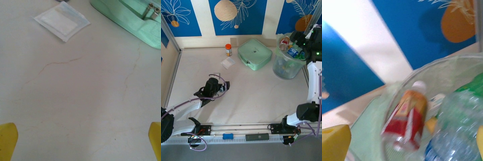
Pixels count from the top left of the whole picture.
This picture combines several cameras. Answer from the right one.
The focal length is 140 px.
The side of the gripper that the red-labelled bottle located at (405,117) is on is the left.
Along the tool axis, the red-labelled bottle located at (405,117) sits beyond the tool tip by 9.5 centimetres.
